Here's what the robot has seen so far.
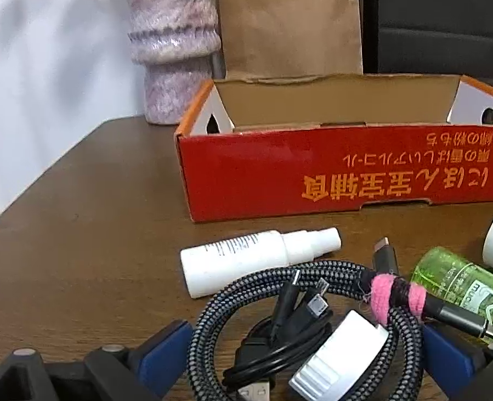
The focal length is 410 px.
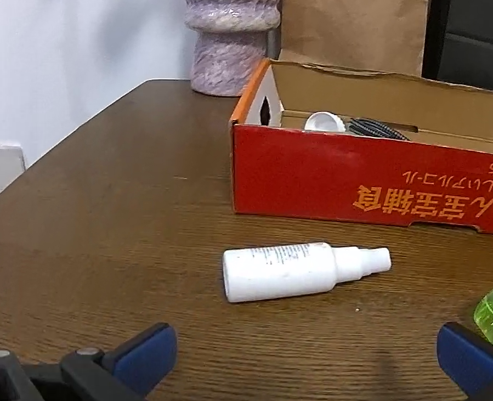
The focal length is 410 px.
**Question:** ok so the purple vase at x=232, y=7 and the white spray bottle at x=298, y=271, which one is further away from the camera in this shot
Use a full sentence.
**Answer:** Ranking the purple vase at x=232, y=7 and the white spray bottle at x=298, y=271 by depth, the farther comes out as the purple vase.

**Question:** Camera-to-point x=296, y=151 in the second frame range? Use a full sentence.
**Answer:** The distance from the camera to point x=296, y=151 in the second frame is 26.8 cm.

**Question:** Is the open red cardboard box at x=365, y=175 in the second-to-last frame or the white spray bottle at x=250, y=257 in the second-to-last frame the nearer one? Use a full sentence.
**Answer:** Of the open red cardboard box at x=365, y=175 in the second-to-last frame and the white spray bottle at x=250, y=257 in the second-to-last frame, the lower depth value goes to the white spray bottle.

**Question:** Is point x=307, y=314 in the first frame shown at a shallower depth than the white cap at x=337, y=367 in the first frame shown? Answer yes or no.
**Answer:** No.

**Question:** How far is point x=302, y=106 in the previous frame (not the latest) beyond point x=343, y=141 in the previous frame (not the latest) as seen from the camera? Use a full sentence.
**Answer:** The camera's distance to point x=302, y=106 in the previous frame (not the latest) is greater than its distance to point x=343, y=141 in the previous frame (not the latest) by 21.8 cm.

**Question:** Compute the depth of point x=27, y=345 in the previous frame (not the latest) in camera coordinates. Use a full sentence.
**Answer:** The distance from the camera to point x=27, y=345 in the previous frame (not the latest) comes out to 21.2 cm.

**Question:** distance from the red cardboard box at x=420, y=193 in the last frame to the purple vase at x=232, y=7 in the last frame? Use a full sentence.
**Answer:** distance from the red cardboard box at x=420, y=193 in the last frame to the purple vase at x=232, y=7 in the last frame is roughly 35.4 cm

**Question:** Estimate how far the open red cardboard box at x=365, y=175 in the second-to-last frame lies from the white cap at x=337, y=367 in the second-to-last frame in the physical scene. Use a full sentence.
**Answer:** Measured in 3D, the distance from the white cap at x=337, y=367 in the second-to-last frame to the open red cardboard box at x=365, y=175 in the second-to-last frame is 19.8 cm.

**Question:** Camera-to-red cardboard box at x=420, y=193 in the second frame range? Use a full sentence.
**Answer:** The depth of the red cardboard box at x=420, y=193 in the second frame is 27.2 cm.

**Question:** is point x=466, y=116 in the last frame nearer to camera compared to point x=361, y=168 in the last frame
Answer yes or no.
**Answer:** No.

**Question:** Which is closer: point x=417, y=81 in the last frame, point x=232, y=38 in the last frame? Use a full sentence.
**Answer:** Between point x=417, y=81 in the last frame and point x=232, y=38 in the last frame, the one more in the foreground is point x=417, y=81 in the last frame.

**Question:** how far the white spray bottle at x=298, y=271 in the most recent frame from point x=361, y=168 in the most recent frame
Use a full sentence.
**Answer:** The white spray bottle at x=298, y=271 in the most recent frame and point x=361, y=168 in the most recent frame are 9.3 cm apart.

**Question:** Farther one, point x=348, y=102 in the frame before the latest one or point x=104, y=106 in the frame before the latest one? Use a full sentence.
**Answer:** Between point x=348, y=102 in the frame before the latest one and point x=104, y=106 in the frame before the latest one, the greater distance from the camera belongs to point x=104, y=106 in the frame before the latest one.

